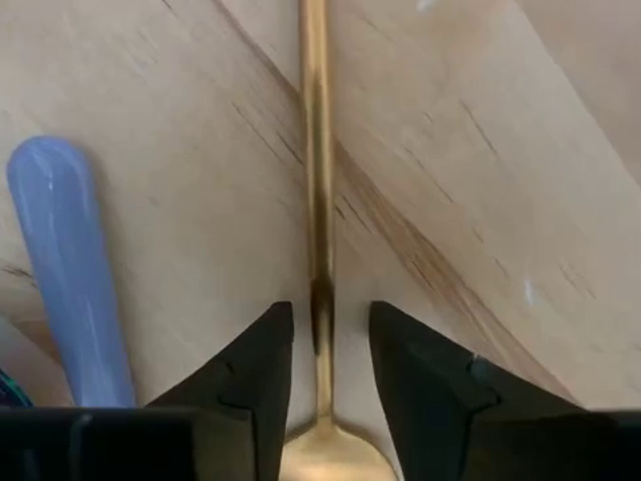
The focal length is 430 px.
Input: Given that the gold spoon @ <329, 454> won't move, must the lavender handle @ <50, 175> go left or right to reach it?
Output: Right.
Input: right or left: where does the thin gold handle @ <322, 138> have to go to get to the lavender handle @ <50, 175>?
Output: Left.
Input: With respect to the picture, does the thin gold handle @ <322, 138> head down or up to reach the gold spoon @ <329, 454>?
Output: Down.
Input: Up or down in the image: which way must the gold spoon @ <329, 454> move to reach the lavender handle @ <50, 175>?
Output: Up.
